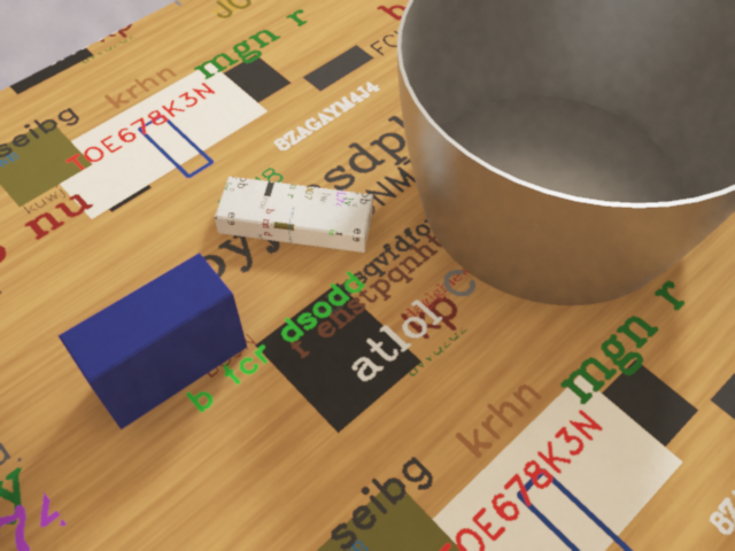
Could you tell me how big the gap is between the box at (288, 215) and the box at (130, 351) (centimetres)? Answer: 4
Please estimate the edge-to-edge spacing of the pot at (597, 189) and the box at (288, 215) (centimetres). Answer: 2
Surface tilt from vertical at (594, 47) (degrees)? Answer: 12
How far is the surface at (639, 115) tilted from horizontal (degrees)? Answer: 76
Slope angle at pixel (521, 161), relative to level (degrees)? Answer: 0
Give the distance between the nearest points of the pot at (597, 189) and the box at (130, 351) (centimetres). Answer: 8
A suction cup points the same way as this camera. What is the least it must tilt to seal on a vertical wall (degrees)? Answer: 57
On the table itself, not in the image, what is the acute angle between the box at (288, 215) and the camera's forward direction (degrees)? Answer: 82
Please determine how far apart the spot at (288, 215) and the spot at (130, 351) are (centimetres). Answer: 9
